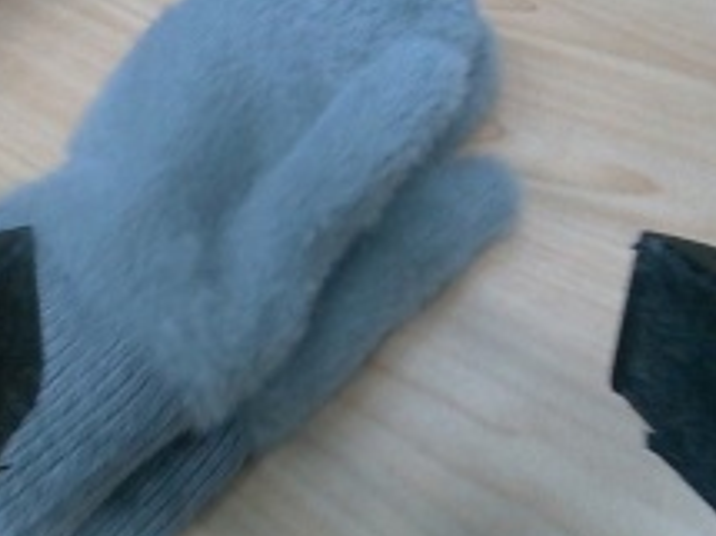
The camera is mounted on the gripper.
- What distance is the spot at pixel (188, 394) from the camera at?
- 15.9 cm.
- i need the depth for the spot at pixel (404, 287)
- 21.0 cm.
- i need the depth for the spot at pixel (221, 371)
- 16.2 cm.
